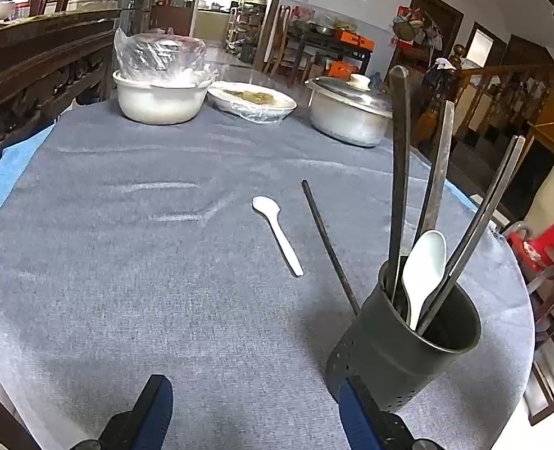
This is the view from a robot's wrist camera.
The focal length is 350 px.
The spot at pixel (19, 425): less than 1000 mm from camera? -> Yes
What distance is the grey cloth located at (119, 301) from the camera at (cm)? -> About 25.5 cm
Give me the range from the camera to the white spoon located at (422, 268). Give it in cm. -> About 20.6 cm
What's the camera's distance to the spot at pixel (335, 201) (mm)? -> About 482 mm
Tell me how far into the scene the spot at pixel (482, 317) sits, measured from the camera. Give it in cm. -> About 36.9 cm
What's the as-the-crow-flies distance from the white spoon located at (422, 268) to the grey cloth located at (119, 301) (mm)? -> About 230 mm
